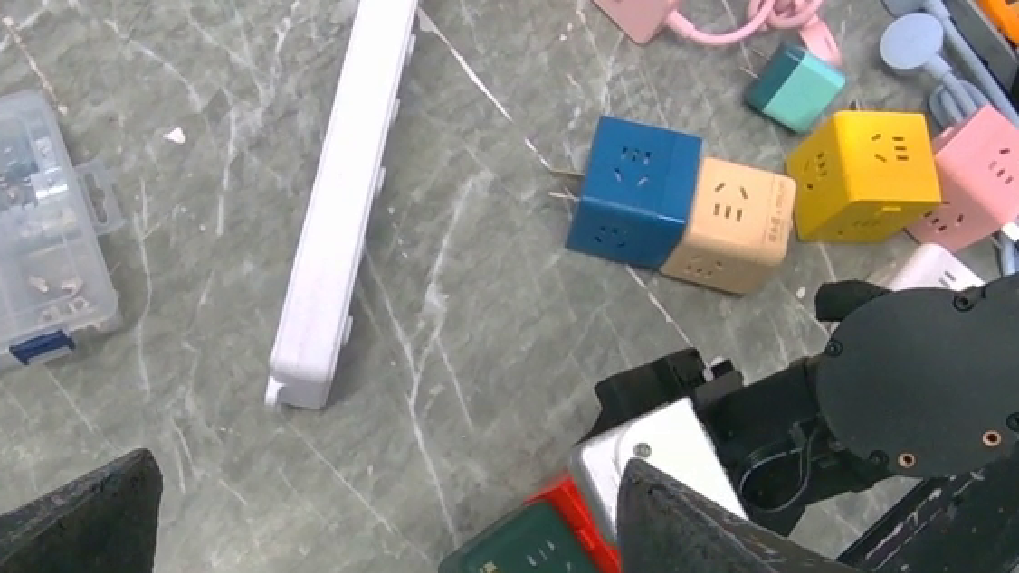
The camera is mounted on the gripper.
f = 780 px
Q: Scanning the photo from left to right, which object comes up first: the white power strip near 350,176 or the beige cube near 733,244?
a: the white power strip b: the beige cube
A: a
Q: After rotating the photo 90 degrees counterclockwise, is the beige cube near 733,244 higher or lower than the white power strip?
a: lower b: higher
A: b
